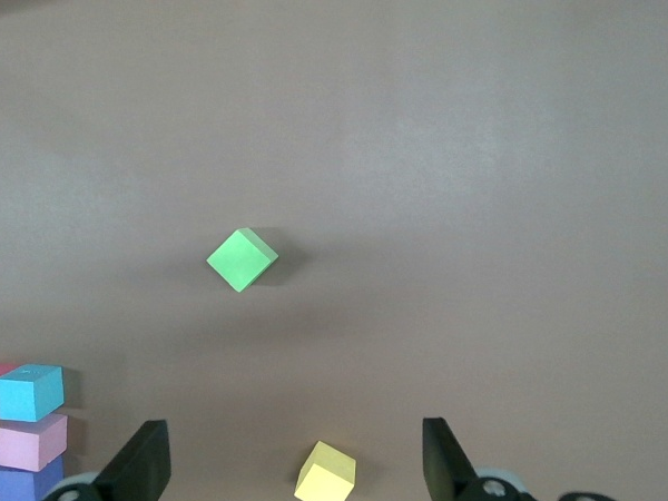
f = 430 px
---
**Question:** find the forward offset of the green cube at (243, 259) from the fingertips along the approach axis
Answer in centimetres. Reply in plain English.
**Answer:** Close to 38.5cm.

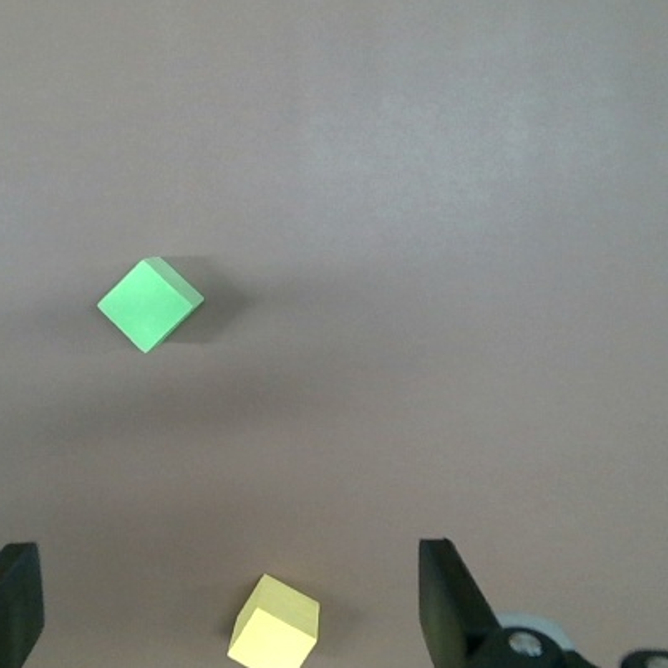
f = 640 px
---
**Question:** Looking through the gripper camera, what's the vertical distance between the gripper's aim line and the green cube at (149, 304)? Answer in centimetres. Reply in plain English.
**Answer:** It's 2.7cm up.

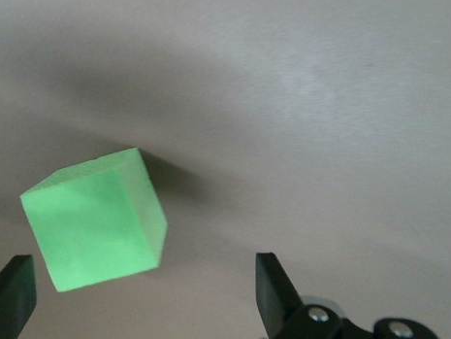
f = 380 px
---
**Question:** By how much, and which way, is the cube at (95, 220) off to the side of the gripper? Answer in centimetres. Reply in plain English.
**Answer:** Around 2.8cm left.

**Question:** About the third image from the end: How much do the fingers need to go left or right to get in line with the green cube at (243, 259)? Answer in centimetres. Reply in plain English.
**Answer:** 8.9cm left, approximately.

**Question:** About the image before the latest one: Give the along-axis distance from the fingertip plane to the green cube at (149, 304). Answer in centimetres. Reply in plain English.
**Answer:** Looks like 38.5cm.

